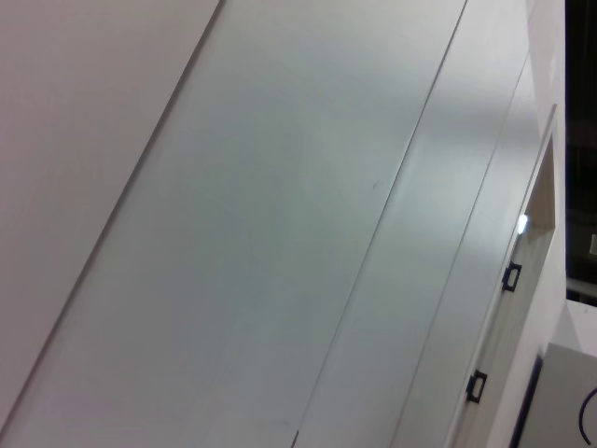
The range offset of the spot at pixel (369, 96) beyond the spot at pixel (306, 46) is 3.4 inches.
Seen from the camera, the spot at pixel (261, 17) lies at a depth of 14.1 inches.
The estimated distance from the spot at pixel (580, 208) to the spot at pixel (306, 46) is 158.0 inches.
